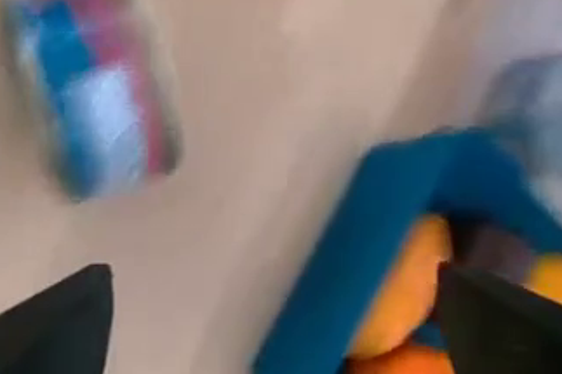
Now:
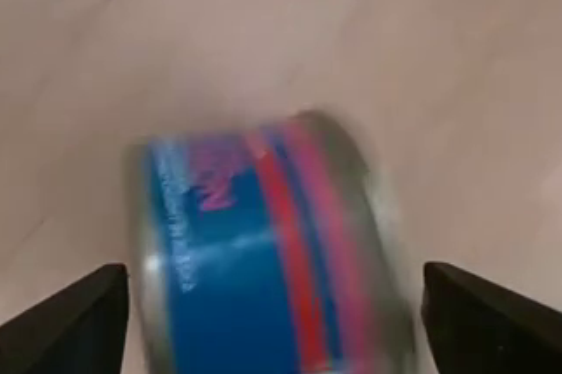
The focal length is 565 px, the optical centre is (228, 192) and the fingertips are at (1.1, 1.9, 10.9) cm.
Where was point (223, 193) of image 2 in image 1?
[57, 9]
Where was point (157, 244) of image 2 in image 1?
[29, 33]
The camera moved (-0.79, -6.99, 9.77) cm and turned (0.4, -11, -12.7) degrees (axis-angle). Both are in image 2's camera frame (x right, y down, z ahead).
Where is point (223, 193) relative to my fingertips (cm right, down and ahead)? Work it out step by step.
Same point in image 1: (57, 9)
Lens distortion: small
Corrected for the turn = (57, 9) rotated by (-0.4, 11, 12.7) degrees = (211, -1)
Shift in y = -1 - 193 = -194 px
Pixels from centre = -1 - 192 = -193 px
Depth = (focal length * move down - pixels from centre * move ahead) / shift = (565 * (-6.99) - (-193) * 9.77) / (-194) = (-3949.35 - (-1885.61)) / (-194) = -2063.74 / (-194) = 10.6 cm
Right of the camera = (x - centre x) * depth / focal length = (223 - 228) * 10.6 / 565 = -0.1 cm
Down from the camera = (y - centre y) * depth / focal length = (193 - 192) * 10.6 / 565 = 0.0 cm
Offset = (right, down, depth) - fingertips = (-0.1, 0.0, 10.6) - (1.1, 1.9, 10.9) = (-1.2, -1.9, -0.3) cm
If I closed now, would that point be between the fingertips? no
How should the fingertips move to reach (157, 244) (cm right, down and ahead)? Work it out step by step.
Same point in image 1: (29, 33)
Lens distortion: small
Corrected for the turn = (29, 33) rotated by (-0.4, 11, 12.7) degrees = (181, 17)
Shift in y = 17 - 244 = -227 px
Pixels from centre = 17 - 192 = -175 px
Depth = (focal length * move down - pixels from centre * move ahead) / shift = (565 * (-6.99) - (-175) * 9.77) / (-227) = (-3949.35 - (-1709.75)) / (-227) = -2239.6 / (-227) = 9.9 cm
Right of the camera = (x - centre x) * depth / focal length = (157 - 228) * 9.9 / 565 = -1.2 cm
Down from the camera = (y - centre y) * depth / focal length = (244 - 192) * 9.9 / 565 = 0.9 cm
Offset = (right, down, depth) - fingertips = (-1.2, 0.9, 9.9) - (1.1, 1.9, 10.9) = (-2.3, -1.0, -1.0) cm
If I closed now, would that point be between the fingertips? maybe
